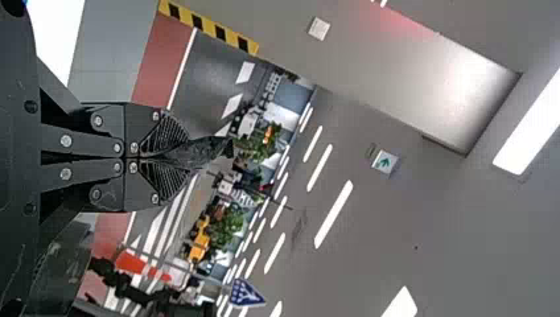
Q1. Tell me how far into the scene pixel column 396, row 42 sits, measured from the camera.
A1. ~2.08 m

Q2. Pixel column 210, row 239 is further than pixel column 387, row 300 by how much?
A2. ~6.84 m

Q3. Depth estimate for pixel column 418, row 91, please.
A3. ~2.17 m

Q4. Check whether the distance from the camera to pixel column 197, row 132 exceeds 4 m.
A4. yes

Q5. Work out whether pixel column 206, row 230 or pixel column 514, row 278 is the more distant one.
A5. pixel column 206, row 230

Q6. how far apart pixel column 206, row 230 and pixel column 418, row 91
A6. ~8.23 m

